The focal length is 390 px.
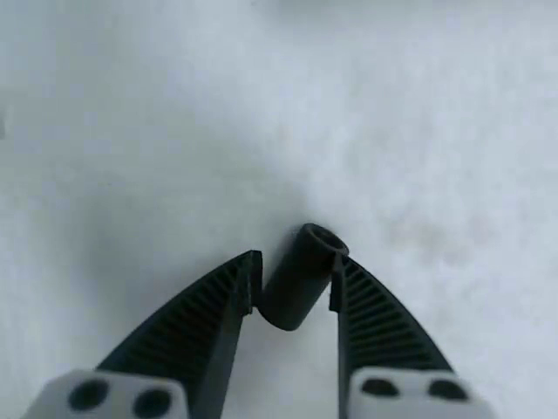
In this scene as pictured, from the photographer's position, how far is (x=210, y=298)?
0.106m

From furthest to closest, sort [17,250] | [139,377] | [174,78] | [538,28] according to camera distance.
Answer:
[17,250], [174,78], [538,28], [139,377]

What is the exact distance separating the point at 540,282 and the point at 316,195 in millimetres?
78

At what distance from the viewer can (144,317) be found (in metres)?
0.158

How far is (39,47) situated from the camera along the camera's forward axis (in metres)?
0.132

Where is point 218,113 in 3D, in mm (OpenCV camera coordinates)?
(-23, -32, 129)

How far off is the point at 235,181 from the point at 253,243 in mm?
23

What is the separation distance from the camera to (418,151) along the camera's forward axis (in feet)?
0.400

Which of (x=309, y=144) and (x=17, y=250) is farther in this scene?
(x=17, y=250)

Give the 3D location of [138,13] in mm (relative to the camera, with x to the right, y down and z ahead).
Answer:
(-47, -61, 123)

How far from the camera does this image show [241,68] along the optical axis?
0.405 ft

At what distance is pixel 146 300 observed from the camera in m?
0.155

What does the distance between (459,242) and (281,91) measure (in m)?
0.075

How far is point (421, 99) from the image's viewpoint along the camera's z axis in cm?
11.7

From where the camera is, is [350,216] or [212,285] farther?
[350,216]

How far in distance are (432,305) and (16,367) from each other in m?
0.183

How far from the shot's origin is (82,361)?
0.170 metres

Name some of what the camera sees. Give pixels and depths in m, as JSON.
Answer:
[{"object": "black sleeve", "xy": [301, 278], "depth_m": 0.127}]
